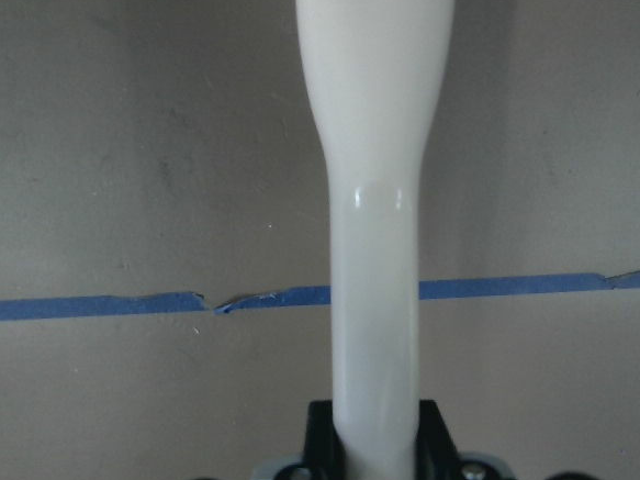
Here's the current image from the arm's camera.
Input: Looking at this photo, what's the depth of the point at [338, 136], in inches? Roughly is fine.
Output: 5in
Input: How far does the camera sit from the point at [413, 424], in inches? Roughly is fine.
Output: 6in
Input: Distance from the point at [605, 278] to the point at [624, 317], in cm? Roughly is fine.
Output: 3cm
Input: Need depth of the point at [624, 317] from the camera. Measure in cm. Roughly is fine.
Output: 25cm
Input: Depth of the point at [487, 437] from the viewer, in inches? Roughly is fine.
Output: 11in
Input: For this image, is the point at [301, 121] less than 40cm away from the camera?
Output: yes
